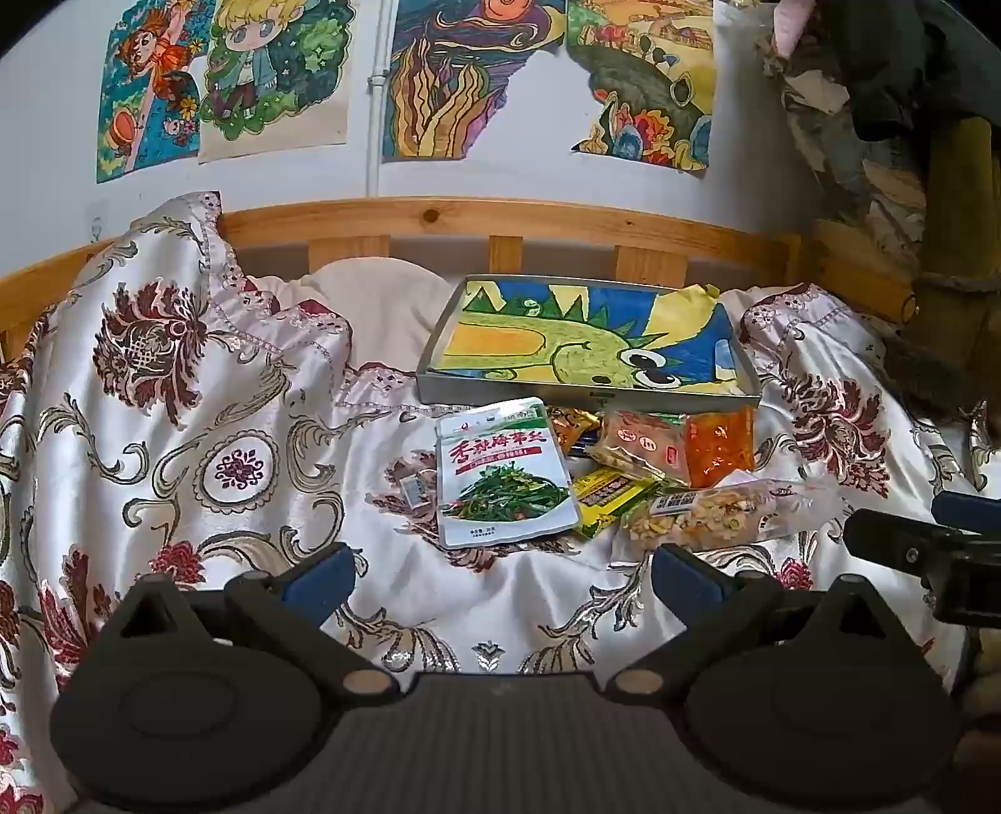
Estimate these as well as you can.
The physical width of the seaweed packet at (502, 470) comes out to 93 mm.
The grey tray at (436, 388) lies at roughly 452 mm from the camera.
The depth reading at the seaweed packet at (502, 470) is 337 mm.
